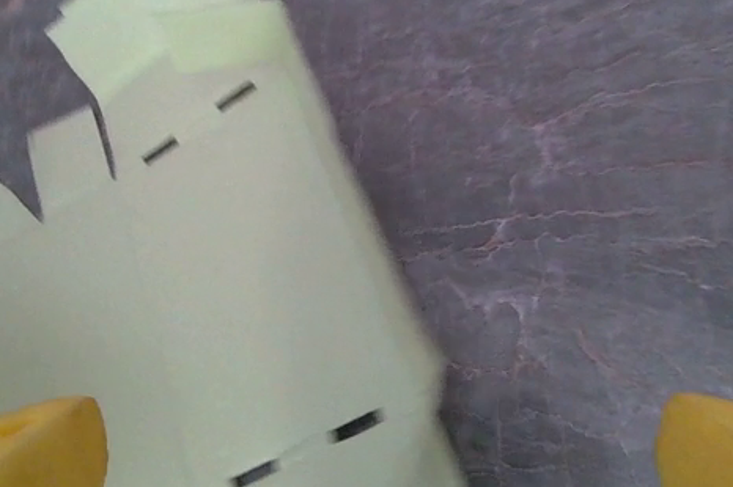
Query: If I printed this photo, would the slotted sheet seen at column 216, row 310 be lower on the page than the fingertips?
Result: No.
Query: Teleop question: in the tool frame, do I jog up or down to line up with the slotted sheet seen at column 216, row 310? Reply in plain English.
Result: Go down.
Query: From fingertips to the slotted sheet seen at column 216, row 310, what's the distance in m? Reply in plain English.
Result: Roughly 0.16 m.
